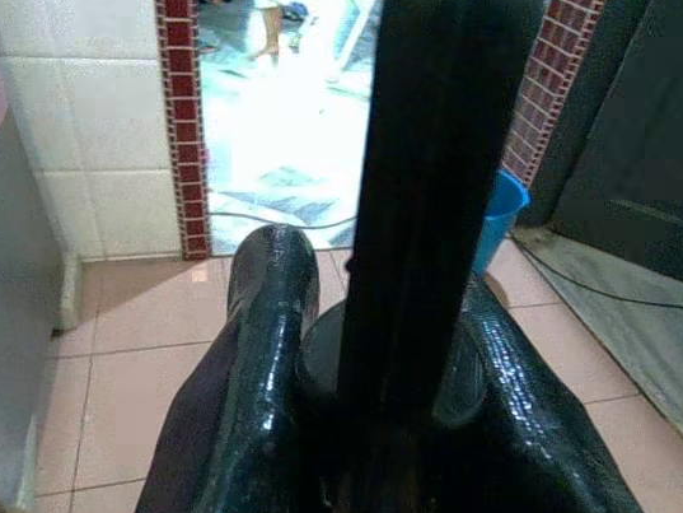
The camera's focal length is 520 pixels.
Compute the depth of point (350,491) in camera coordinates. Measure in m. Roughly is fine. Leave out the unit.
0.06
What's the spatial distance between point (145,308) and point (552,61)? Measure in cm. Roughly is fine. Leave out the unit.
110
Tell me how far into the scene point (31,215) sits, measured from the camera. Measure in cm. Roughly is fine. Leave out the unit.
88
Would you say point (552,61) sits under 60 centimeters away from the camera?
No.
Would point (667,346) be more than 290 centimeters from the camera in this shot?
No.
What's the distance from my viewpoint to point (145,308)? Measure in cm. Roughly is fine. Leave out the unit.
108
